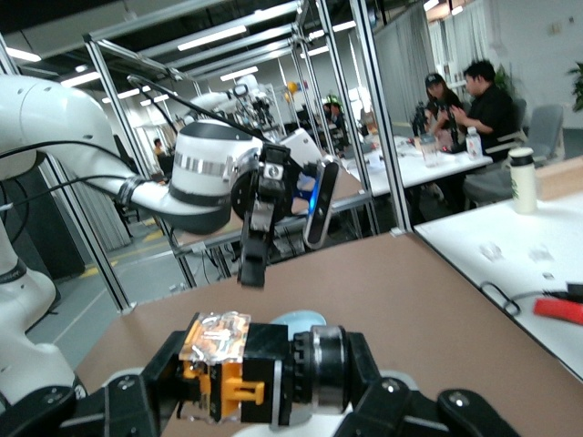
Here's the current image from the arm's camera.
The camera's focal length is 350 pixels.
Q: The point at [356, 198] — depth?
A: 200.0 cm
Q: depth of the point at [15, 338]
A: 64.0 cm
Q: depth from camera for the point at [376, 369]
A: 12.5 cm
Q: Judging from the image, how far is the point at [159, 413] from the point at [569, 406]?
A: 69.7 cm
